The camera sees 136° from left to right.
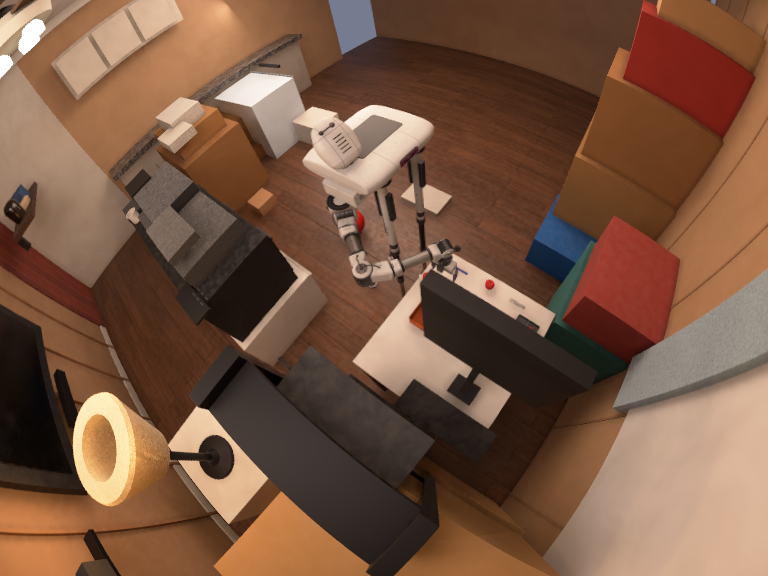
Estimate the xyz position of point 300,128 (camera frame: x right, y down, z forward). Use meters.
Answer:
(-0.986, -1.883, 3.424)

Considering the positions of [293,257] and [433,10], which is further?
[433,10]

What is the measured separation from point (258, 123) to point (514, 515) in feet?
13.539

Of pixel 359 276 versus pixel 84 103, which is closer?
pixel 359 276

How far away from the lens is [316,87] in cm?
431.3

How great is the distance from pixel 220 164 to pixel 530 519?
3.680 m

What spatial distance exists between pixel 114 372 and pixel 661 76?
4.846 metres

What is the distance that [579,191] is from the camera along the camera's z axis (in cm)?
195.2

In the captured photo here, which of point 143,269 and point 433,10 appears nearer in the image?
point 143,269

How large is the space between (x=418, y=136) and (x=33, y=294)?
368.7 centimetres

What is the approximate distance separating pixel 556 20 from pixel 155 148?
5.583m

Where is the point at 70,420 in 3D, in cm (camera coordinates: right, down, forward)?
(-195.7, 82.7, 121.8)

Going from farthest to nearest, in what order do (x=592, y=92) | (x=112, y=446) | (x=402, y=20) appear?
(x=402, y=20), (x=592, y=92), (x=112, y=446)

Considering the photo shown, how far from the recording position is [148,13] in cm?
189.4

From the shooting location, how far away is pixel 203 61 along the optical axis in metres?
3.002

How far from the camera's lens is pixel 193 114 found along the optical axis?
239.3 cm

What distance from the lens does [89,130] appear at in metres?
2.298

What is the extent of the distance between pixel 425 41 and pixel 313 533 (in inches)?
258.47

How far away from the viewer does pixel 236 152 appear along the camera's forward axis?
9.304 ft

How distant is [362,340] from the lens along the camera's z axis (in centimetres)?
241.8

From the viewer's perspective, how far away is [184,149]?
8.032 feet

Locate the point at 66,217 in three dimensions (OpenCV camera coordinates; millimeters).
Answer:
(-3875, -860, 2529)

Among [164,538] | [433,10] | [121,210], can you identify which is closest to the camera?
[164,538]
